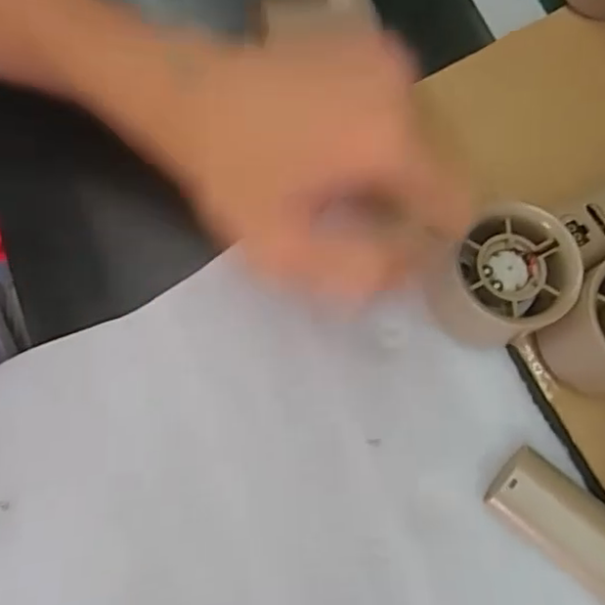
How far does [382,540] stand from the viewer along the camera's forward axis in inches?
11.77

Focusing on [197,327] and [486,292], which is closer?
[486,292]

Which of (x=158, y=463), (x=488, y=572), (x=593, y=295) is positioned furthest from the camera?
(x=158, y=463)

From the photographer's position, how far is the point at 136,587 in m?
0.30

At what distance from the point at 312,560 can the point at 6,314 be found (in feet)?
1.05

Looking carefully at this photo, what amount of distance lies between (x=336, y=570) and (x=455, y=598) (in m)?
0.06

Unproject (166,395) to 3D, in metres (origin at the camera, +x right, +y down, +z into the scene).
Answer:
(-0.069, 0.046, 0.325)

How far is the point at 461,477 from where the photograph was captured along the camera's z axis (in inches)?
11.71

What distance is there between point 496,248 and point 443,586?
0.16 metres

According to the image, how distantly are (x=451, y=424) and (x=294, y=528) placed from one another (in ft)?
0.30

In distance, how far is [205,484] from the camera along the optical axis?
316mm

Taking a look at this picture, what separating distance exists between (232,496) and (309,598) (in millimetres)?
58

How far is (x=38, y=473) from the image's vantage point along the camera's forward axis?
12.49 inches

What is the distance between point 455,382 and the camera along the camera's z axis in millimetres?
306

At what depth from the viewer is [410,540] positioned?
0.30 m

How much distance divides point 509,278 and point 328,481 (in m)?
0.13

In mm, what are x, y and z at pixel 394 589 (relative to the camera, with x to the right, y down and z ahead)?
(43, 129, 293)

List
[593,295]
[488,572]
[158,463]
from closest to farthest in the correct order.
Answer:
[593,295] → [488,572] → [158,463]

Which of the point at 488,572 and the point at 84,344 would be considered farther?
the point at 84,344

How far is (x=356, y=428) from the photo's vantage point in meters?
0.31

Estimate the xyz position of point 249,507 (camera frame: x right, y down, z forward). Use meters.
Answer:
(-0.025, 0.098, 0.312)

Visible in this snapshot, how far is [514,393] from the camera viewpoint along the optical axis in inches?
11.78

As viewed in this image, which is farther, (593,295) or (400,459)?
(400,459)
